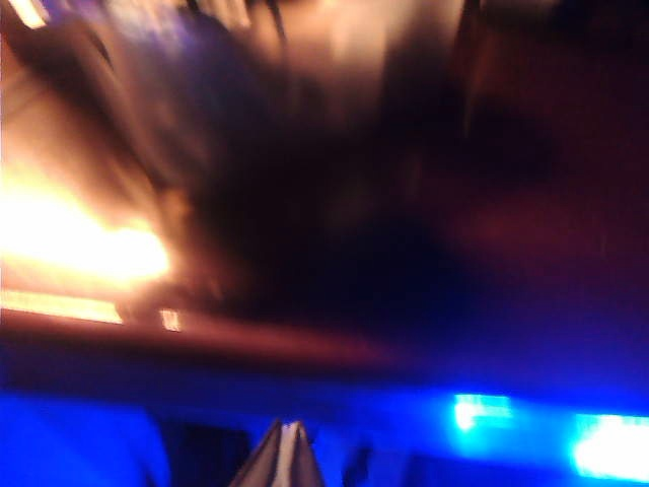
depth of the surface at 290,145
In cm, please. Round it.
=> Around 27 cm
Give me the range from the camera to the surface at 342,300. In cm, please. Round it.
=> Around 21 cm
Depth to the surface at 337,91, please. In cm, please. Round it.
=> Around 26 cm
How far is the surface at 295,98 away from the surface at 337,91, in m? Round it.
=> Around 0.03 m
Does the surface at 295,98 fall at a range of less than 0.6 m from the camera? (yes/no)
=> Yes
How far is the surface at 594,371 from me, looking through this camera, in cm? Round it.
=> Around 20 cm
